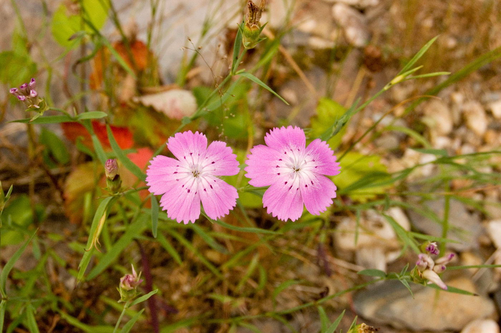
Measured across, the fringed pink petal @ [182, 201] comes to 1.2 centimetres.
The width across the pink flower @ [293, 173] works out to 2.6 centimetres.
